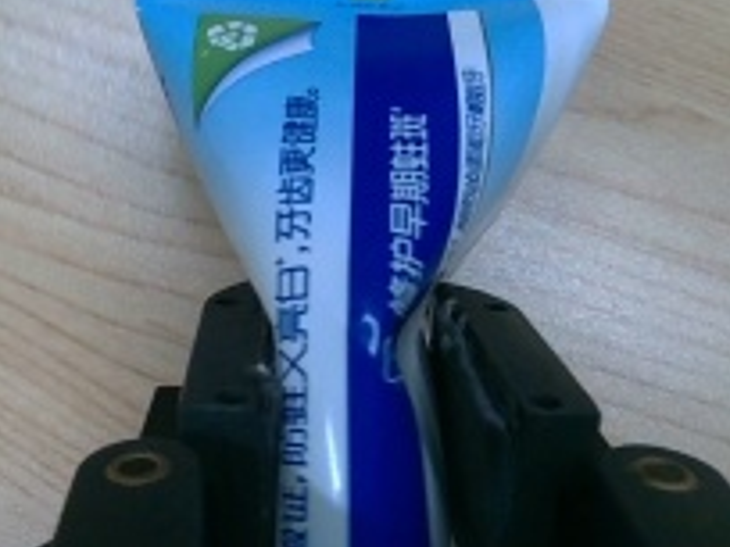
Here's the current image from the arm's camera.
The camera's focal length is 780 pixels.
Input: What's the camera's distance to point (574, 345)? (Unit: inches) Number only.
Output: 4.8
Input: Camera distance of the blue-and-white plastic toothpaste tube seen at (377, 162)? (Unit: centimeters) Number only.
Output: 8.2
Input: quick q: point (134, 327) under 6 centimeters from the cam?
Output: No
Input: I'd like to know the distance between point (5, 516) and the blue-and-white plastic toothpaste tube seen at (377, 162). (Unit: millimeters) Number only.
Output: 74
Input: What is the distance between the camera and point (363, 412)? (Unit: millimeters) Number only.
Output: 79
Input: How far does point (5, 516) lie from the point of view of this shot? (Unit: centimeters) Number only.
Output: 10.5
